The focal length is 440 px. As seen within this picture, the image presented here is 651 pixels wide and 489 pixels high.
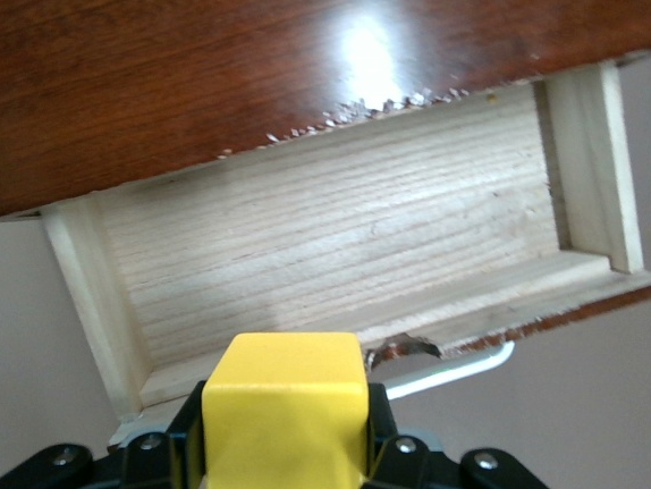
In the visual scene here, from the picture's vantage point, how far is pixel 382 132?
287mm

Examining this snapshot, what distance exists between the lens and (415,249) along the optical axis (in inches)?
11.83

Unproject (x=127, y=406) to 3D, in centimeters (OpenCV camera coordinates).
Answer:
(-11.2, 9.2, 24.5)

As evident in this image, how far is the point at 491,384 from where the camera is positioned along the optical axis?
1.480 feet

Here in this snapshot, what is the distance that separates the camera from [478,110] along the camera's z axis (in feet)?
0.960

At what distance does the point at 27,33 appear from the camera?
0.184 metres

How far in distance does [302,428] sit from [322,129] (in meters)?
0.127

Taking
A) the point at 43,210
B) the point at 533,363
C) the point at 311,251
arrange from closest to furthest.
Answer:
the point at 43,210 → the point at 311,251 → the point at 533,363

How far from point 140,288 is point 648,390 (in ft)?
1.721

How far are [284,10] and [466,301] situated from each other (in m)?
0.191

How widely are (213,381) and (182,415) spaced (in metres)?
0.013

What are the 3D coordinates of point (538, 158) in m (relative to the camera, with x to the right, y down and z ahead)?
(0.146, -0.059, 0.302)

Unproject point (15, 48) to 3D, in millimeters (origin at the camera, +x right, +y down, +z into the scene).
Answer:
(-132, -83, 184)

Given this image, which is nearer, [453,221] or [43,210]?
[43,210]

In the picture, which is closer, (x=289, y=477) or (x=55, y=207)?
(x=289, y=477)

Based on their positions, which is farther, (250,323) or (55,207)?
(250,323)

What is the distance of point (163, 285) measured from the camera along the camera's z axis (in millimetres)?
284

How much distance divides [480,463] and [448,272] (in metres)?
0.208

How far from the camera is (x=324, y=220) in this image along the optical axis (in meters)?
0.291

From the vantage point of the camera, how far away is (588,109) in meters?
0.266

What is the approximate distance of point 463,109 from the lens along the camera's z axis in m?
0.291

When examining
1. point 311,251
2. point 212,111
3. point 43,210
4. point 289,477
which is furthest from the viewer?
point 311,251

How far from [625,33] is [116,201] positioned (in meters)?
0.292
